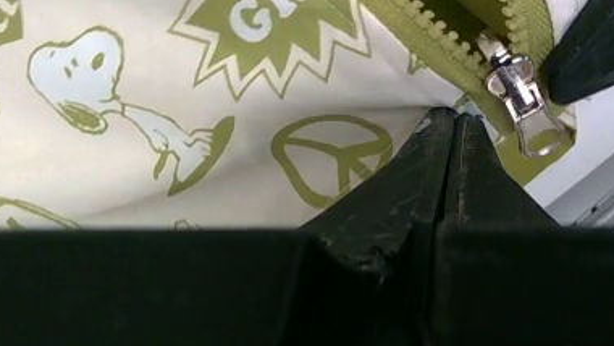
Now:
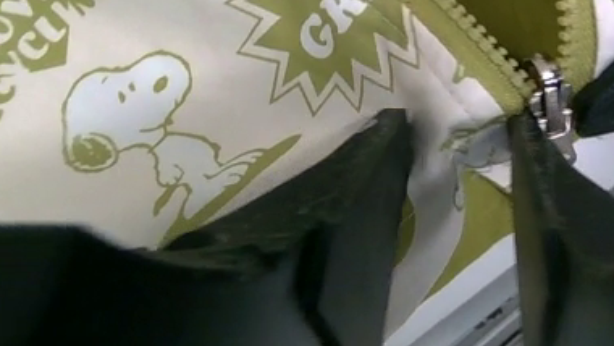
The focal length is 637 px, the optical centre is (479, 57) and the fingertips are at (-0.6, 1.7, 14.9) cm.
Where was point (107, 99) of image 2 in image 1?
[57, 73]
